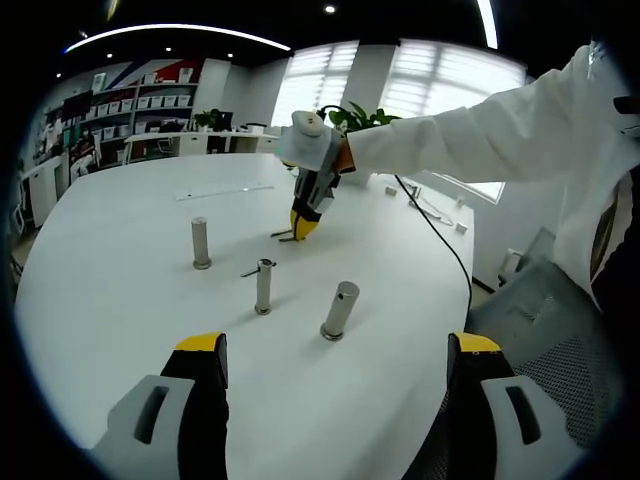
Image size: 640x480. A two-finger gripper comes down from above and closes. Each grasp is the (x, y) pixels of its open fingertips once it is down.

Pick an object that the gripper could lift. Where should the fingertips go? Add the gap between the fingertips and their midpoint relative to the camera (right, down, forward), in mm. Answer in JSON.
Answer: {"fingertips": [[190, 234], [212, 251]], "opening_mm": 53, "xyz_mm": [-166, -3, 227]}

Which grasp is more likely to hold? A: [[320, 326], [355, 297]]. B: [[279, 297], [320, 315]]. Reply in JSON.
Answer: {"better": "A", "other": "finger_hits_object"}

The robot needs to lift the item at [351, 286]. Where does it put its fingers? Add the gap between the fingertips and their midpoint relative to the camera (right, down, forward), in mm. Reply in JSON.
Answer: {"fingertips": [[319, 303], [360, 318]], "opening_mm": 41, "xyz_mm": [6, 64, 195]}

